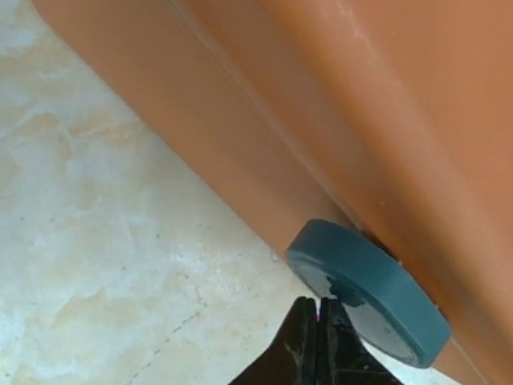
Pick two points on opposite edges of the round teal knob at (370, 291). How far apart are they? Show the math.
Actual size ~ 4.0 cm
Edges: (303, 228), (437, 354)
Size in the image = sqrt((437 - 303)**2 + (354 - 228)**2) = 184 px
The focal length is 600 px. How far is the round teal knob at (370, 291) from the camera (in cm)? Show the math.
Distance = focal length * actual size / size in the image = 600 * 4.0 / 184 = 13.0 cm
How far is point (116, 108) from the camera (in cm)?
22.2
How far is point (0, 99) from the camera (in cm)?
20.0
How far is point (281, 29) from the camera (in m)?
0.088
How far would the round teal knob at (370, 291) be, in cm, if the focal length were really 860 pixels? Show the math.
Distance = focal length * actual size / size in the image = 860 * 4.0 / 184 = 18.7 cm
